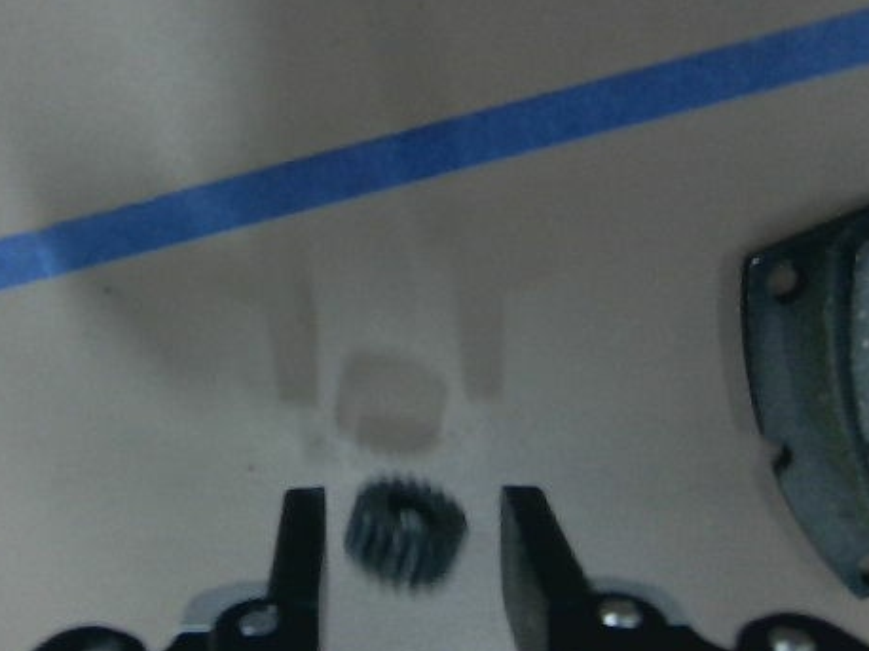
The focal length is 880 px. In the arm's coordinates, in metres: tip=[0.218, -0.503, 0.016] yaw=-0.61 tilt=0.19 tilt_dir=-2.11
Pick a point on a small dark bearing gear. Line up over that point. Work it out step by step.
Small dark bearing gear: pixel (405, 536)
Going straight down, the gripper lands at: (412, 541)
Gap right in the picture ≈ -0.002 m
Gap up in the picture ≈ 0.007 m
Picture right, in the arm's axes = (cos(yaw), sin(yaw)) = (cos(-0.61), sin(-0.61)) = (0.820, -0.573)
Picture up, in the arm's axes = (-sin(yaw), cos(yaw)) = (0.573, 0.820)
Move = gap right · picture right + gap up · picture up = -0.002 · (0.820, -0.573) + 0.007 · (0.573, 0.820) = (0.002, 0.007) m
Target = tip + move = (0.218, -0.503) + (0.002, 0.007) = (0.220, -0.496) m
Length of the move = √(0.002² + 0.007²) = 0.007 m
Lined up already (within 0.02 m)? 0.007 < 0.02, so yes
